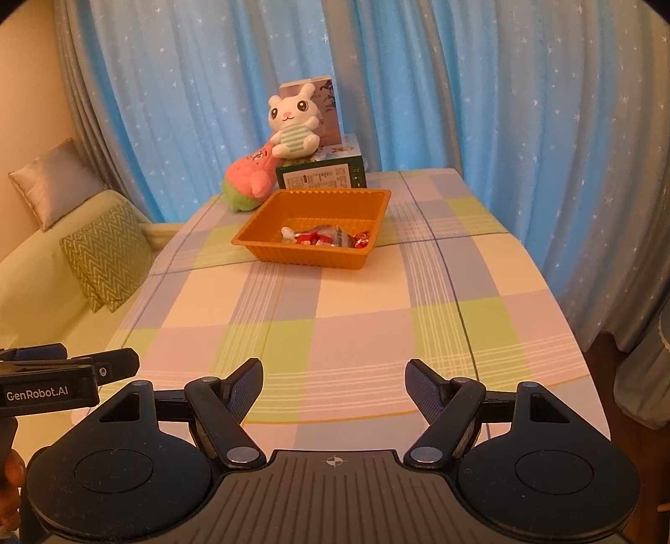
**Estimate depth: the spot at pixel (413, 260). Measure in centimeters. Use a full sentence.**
Relative to the camera, the spot at pixel (413, 260) sits at a depth of 54.9 cm.

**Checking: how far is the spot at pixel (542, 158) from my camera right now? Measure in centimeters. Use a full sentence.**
In this image, the depth of the spot at pixel (542, 158) is roughly 75.9 cm.

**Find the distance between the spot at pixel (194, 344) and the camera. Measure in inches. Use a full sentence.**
The spot at pixel (194, 344) lies at roughly 18.6 in from the camera.

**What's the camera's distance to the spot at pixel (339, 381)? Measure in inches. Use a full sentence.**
Relative to the camera, the spot at pixel (339, 381) sits at a depth of 15.2 in.

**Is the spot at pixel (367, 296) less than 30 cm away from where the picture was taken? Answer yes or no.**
no

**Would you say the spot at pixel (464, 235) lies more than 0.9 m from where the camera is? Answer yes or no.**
no

